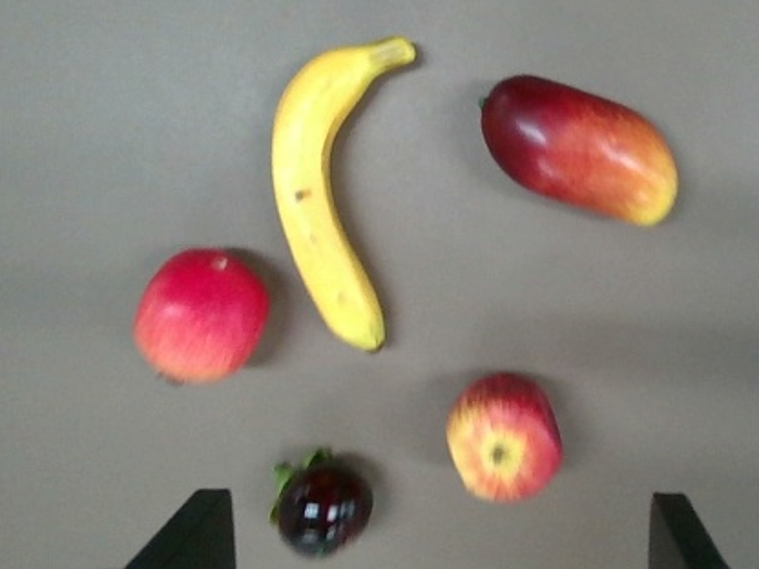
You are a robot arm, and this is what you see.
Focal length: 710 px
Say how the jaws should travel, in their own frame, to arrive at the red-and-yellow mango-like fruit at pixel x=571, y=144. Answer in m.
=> right 0.057 m, up 0.107 m, forward 0.230 m
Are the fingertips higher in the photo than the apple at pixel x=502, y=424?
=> no
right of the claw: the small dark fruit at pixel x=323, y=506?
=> no
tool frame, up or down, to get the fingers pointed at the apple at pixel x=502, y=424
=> down
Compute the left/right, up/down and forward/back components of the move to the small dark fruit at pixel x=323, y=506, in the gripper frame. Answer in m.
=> left 0.090 m, down 0.111 m, forward 0.262 m
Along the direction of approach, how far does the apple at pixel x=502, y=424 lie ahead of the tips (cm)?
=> about 23.5 cm
